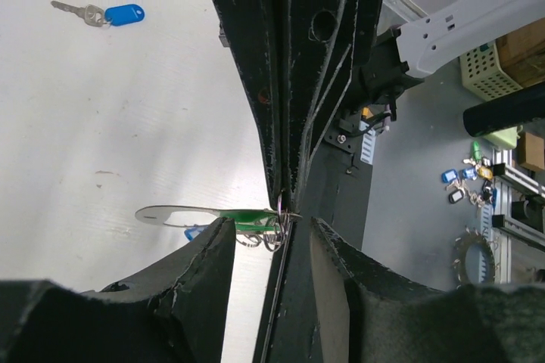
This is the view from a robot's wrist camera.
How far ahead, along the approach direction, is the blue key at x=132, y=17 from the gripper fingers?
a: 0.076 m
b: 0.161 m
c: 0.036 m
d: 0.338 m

d

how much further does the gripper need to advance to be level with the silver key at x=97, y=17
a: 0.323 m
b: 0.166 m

a

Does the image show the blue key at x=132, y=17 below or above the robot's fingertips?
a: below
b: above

b

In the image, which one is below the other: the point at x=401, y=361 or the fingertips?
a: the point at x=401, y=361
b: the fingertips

a

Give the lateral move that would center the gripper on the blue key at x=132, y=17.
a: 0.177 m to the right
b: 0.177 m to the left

b

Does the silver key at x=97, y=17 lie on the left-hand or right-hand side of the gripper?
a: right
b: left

b

